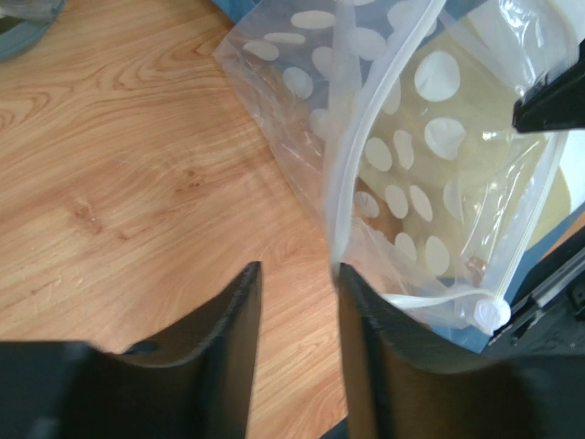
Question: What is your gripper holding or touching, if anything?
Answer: The edge of a clear plastic bag

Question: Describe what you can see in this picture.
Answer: Your dark gripper fingers are at the edge of a clear plastic bag with white dots, above a wood-grain surface, with another black gripper-like part at the right.

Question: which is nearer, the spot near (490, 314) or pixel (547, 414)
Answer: Pixel (547, 414)

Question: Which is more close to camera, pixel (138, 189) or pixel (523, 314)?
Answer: Pixel (138, 189)

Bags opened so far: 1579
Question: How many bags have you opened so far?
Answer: You have opened 1579 bags so far.

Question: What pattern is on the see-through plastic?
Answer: It has a pattern of white dots.

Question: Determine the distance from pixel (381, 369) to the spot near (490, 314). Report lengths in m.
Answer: 0.150 m

